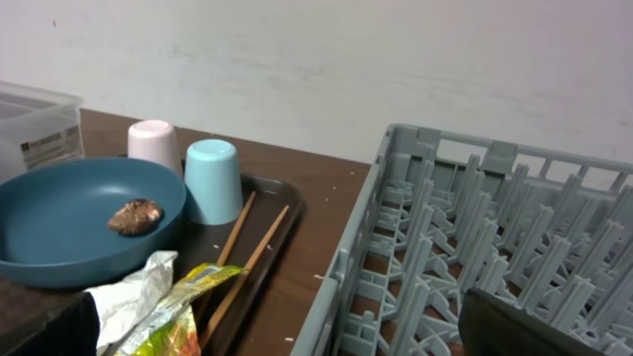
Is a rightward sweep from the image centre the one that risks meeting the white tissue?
no
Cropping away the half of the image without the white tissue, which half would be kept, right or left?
left
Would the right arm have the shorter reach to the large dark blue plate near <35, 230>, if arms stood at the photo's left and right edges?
no
